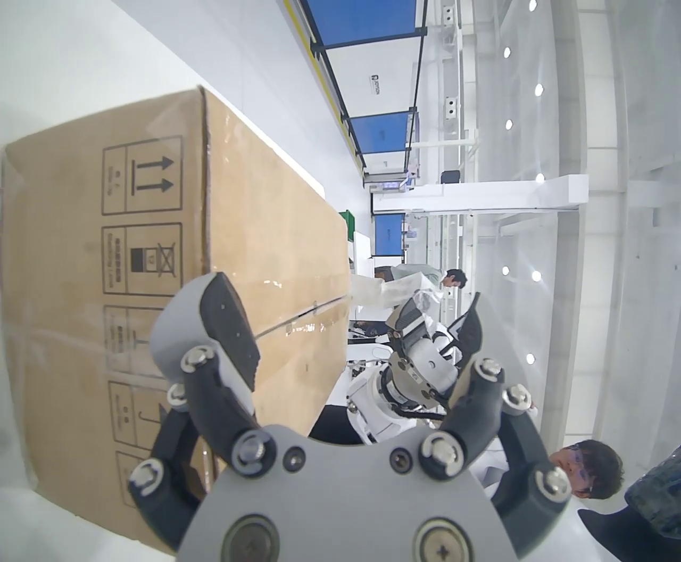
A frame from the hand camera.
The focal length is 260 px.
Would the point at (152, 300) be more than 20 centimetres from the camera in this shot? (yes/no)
no
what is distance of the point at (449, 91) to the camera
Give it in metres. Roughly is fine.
About 5.17 metres from the camera.
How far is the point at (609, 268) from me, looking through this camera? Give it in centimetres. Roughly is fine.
Approximately 377 centimetres.
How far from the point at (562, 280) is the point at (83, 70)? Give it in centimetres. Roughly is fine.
About 583 centimetres, straight-line.
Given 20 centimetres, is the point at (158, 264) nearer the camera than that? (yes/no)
yes
